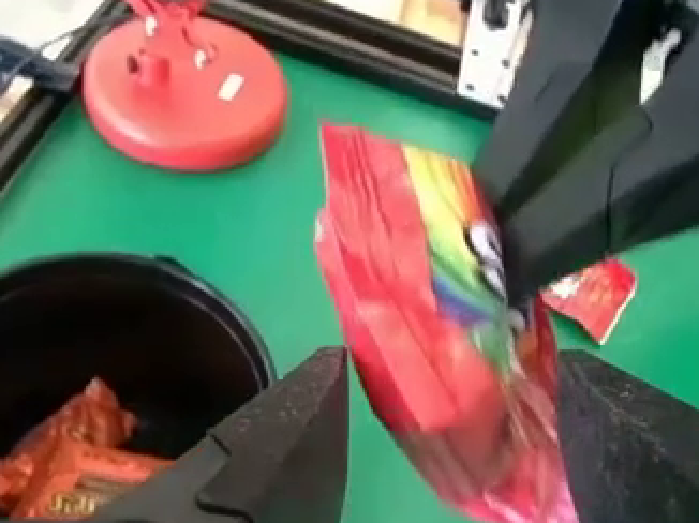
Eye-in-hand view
- alignment offset from the gripper's centerline to the red pack at (455, 350): Left 0.1 cm / up 0.7 cm.
- lateral gap from the jaws to the black cup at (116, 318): Left 14.4 cm.
- tool tip to the black cup along axis: 20.8 cm.
